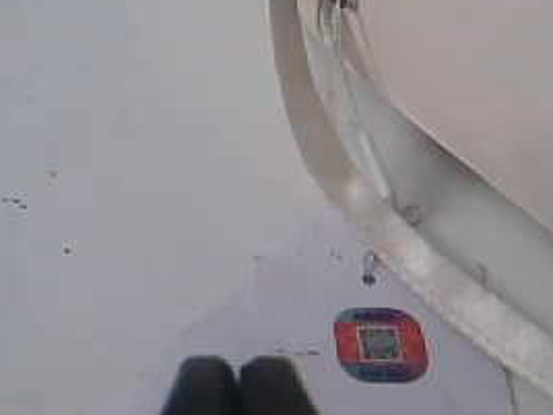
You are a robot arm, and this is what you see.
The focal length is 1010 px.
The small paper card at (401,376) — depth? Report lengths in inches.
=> about 11.2 in
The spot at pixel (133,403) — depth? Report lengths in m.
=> about 0.276 m
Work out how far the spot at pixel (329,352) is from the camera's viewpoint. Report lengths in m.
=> about 0.289 m
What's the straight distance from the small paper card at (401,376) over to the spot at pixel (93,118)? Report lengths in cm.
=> about 14.5 cm
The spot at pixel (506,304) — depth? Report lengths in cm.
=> about 30.0 cm
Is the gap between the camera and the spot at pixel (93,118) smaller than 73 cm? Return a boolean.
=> true
